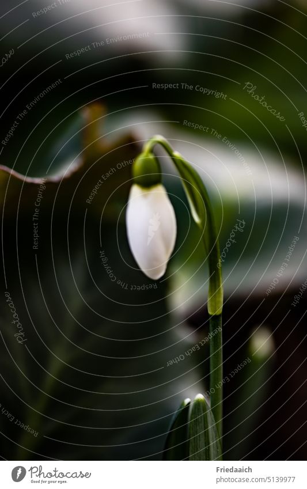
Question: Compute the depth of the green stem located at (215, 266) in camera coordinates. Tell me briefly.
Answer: The green stem located at (215, 266) sits about 137 millimeters away.

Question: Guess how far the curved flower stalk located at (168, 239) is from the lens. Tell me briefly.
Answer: About 131 millimeters.

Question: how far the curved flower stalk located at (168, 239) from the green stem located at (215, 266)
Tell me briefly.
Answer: Roughly 11 millimeters.

